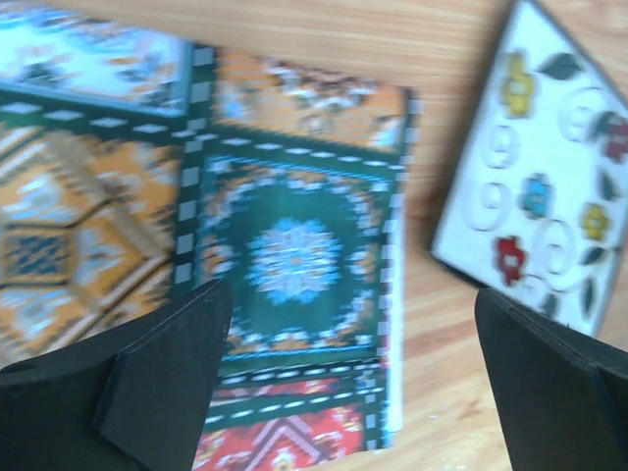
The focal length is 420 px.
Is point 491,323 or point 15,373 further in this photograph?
point 491,323

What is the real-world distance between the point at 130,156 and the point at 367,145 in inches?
4.70

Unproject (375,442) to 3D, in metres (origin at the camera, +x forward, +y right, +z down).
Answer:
(0.266, 0.039, 0.132)

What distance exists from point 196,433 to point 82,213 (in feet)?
0.385

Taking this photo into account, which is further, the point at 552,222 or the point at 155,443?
the point at 552,222

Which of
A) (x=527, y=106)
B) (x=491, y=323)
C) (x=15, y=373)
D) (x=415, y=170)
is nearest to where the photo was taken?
(x=15, y=373)

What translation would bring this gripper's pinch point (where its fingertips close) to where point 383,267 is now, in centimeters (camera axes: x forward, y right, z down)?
(11.1, 3.0, 0.0)

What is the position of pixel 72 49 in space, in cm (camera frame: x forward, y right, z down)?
(17.6, -9.5, -7.4)

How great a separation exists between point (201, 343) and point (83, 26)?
14.0 centimetres

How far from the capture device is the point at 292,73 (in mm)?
212

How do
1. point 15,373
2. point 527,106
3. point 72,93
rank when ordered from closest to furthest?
1. point 15,373
2. point 72,93
3. point 527,106

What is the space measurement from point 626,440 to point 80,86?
208mm

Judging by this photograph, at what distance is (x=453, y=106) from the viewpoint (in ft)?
0.944

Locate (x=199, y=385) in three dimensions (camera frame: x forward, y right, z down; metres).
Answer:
(0.124, -0.032, 0.043)

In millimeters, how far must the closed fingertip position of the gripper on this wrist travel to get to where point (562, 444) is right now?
81

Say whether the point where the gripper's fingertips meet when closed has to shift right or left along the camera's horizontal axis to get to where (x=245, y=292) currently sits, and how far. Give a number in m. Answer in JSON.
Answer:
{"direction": "left", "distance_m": 0.048}

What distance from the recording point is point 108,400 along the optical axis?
80 millimetres

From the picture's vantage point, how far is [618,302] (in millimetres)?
388

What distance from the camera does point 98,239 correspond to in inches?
7.73

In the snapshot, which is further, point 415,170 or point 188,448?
point 415,170

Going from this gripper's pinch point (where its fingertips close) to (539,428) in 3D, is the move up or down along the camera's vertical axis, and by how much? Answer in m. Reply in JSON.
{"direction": "down", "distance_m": 0.024}

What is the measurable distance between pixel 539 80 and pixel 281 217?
0.754ft

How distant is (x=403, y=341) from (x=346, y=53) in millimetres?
186

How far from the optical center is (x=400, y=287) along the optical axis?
0.902 feet

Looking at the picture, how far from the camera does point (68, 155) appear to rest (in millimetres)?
187

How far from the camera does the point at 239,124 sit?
20.8 cm

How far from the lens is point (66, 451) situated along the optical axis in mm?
69
